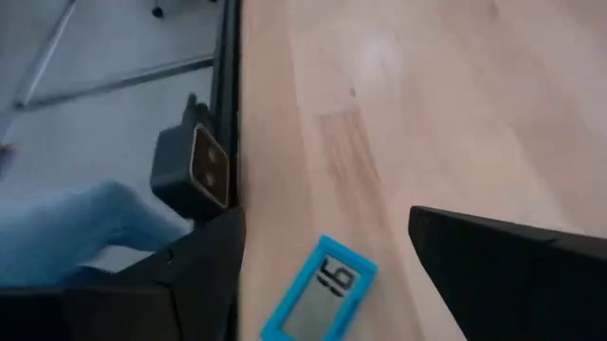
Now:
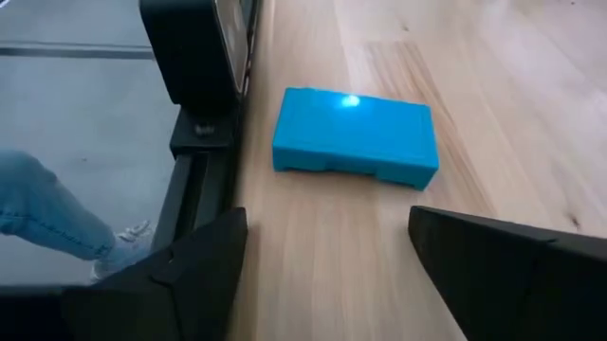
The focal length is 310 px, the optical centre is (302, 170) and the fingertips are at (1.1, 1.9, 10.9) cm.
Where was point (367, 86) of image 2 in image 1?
[319, 167]
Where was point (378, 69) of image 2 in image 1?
[328, 147]
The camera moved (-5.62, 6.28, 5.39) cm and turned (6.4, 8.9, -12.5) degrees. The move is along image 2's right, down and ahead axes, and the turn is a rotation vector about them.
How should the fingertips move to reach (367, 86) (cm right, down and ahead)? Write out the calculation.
Match in image 1: (319, 167)
Lens distortion: small
Without the rotation = (319, 167) rotated by (-6.4, -8.9, 12.5) degrees = (267, 200)
Disparity in y = 200 - 86 = 114 px
Pixels from centre = 200 - 170 = 30 px
Depth = (focal length × move down - pixels from centre × move ahead) / disparity = (310 × 6.28 - 30 × 5.39) / 114 = (1946.8 - 161.7) / 114 = 1785.1 / 114 = 15.7 cm
Right of the camera = (x - centre x) × depth / focal length = (367 - 302) × 15.7 / 310 = 3.3 cm
Down from the camera = (y - centre y) × depth / focal length = (86 - 170) × 15.7 / 310 = -4.3 cm
Offset = (right, down, depth) - fingertips = (3.3, -4.3, 15.7) - (1.1, 1.9, 10.9) = (2.2, -6.2, 4.8) cm
Would closing now pinch that exact spot? no
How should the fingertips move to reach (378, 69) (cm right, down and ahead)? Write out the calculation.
Match in image 1: (328, 147)
Lens distortion: small
Without the rotation = (328, 147) rotated by (-6.4, -8.9, 12.5) degrees = (281, 182)
Disparity in y = 182 - 69 = 113 px
Pixels from centre = 182 - 170 = 12 px
Depth = (focal length × move down - pixels from centre × move ahead) / disparity = (310 × 6.28 - 12 × 5.39) / 113 = (1946.8 - 64.68) / 113 = 1882.12 / 113 = 16.7 cm
Right of the camera = (x - centre x) × depth / focal length = (378 - 302) × 16.7 / 310 = 4.1 cm
Down from the camera = (y - centre y) × depth / focal length = (69 - 170) × 16.7 / 310 = -5.4 cm
Offset = (right, down, depth) - fingertips = (4.1, -5.4, 16.7) - (1.1, 1.9, 10.9) = (3.0, -7.3, 5.8) cm
Would closing now pinch that exact spot? no
